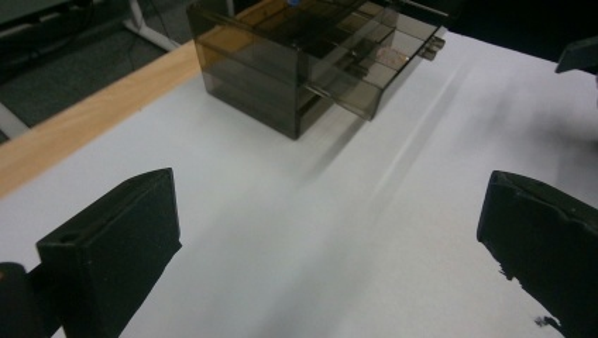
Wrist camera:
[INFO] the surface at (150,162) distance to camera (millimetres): 302
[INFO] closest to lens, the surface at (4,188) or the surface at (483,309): surface at (483,309)
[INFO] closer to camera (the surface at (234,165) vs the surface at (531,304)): surface at (531,304)
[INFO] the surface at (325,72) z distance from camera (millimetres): 250
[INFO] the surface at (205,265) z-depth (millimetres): 240
